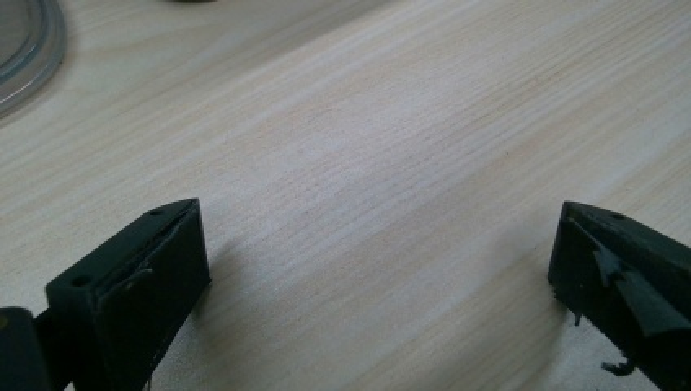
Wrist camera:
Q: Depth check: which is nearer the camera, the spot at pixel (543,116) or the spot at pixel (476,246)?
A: spot at pixel (476,246)
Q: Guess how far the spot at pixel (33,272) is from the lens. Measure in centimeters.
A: 9.6
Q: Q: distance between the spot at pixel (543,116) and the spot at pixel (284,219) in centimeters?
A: 9.3
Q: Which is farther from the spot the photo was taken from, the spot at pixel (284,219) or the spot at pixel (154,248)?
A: spot at pixel (284,219)
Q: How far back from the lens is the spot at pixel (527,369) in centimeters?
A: 8.6
